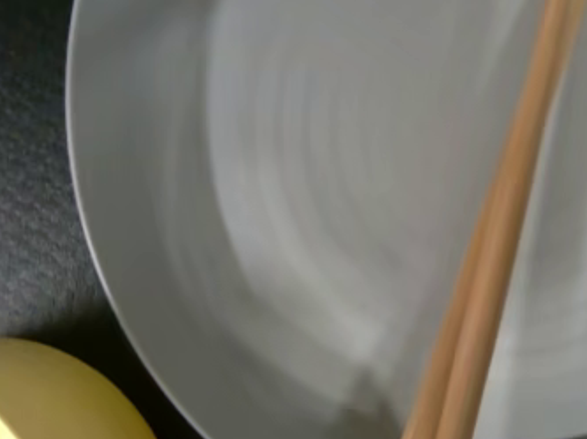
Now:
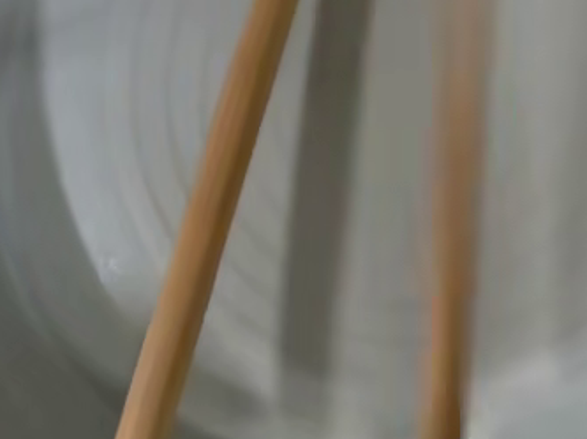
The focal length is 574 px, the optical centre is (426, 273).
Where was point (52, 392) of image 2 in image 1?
[198, 352]
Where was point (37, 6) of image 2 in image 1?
[203, 45]
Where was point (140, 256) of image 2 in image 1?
[270, 246]
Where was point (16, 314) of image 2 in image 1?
[174, 288]
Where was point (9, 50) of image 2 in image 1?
[180, 79]
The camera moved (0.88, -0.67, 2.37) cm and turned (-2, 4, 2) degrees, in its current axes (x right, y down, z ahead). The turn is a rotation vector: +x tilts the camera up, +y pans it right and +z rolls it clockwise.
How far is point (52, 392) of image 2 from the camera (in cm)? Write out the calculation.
In image 1: (198, 352)
Lens distortion: small
With the camera's turn undone = (198, 352) rotated by (2, -4, -2) degrees = (154, 343)
Parallax in x = 154 - 52 = 102 px
Pixels from centre = 154 - 426 = -272 px
Depth = (focal length * move right - pixels from centre * move ahead) / parallax = (574 * 0.88 - (-272) * 2.37) / 102 = (505.12 - (-644.64)) / 102 = 1149.76 / 102 = 11.3 cm
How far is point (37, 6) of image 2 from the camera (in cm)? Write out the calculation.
In image 1: (203, 45)
Lens distortion: small
With the camera's turn undone = (203, 45) rotated by (2, -4, -2) degrees = (143, 23)
Parallax in x = 143 - 37 = 106 px
Pixels from centre = 143 - 426 = -283 px
Depth = (focal length * move right - pixels from centre * move ahead) / parallax = (574 * 0.88 - (-283) * 2.37) / 106 = (505.12 - (-670.71)) / 106 = 1175.83 / 106 = 11.1 cm
